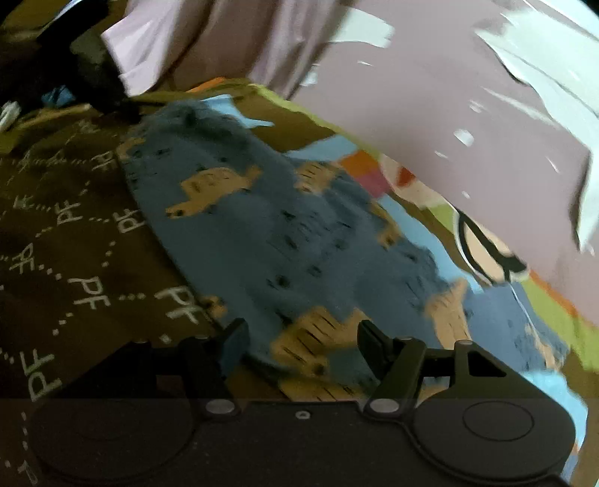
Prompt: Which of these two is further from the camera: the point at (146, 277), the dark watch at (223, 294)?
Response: I can't see the dark watch here.

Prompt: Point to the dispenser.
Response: I can't see the dispenser here.

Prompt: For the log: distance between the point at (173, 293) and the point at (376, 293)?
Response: That's roughly 144 mm.

